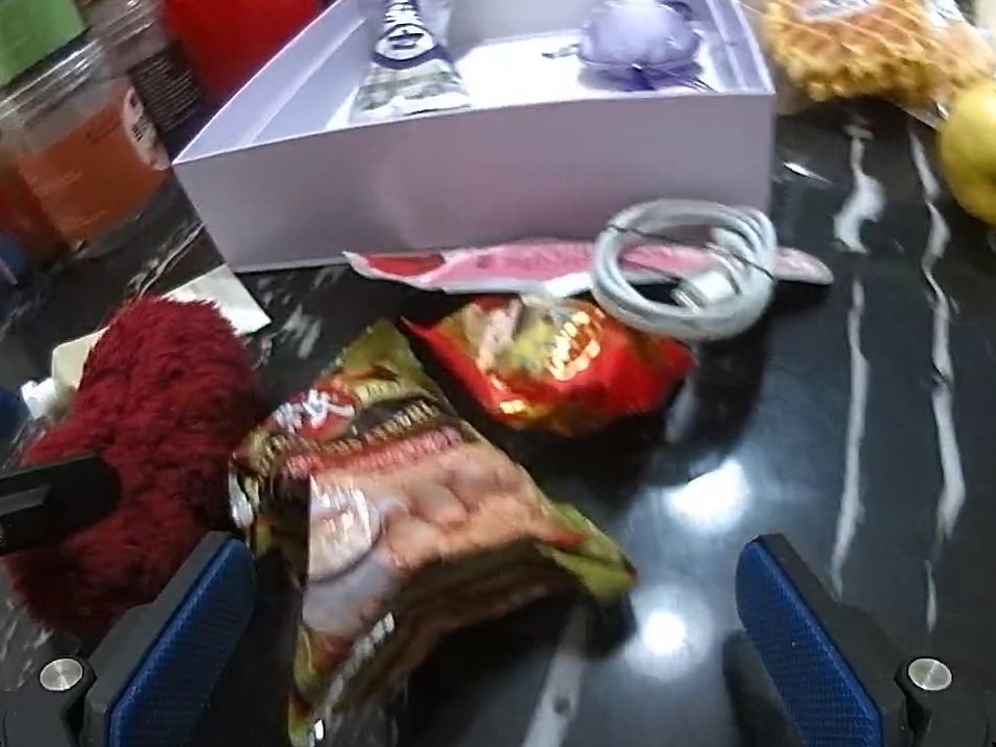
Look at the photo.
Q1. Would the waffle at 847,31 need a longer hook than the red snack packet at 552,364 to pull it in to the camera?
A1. Yes.

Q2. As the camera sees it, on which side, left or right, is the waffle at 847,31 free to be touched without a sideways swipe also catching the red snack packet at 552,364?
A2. Right.

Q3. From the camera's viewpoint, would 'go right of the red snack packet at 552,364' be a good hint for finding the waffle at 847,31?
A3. Yes.

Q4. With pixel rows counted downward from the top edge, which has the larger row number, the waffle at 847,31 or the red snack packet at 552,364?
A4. The red snack packet.

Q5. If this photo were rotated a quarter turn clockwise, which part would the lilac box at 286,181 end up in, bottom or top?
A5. Top.

